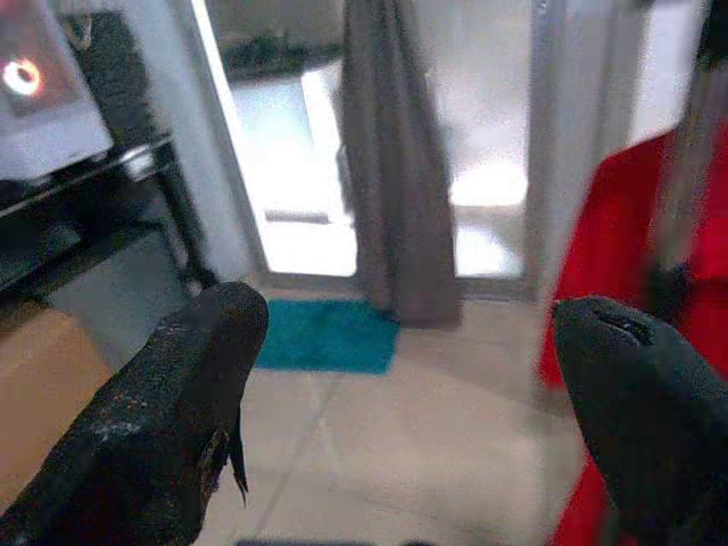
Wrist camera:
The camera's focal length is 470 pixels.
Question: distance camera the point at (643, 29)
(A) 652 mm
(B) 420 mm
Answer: (A)

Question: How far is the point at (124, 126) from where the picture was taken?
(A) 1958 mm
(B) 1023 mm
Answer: (B)

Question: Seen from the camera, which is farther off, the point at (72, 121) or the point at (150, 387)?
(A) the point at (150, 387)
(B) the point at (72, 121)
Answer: (B)

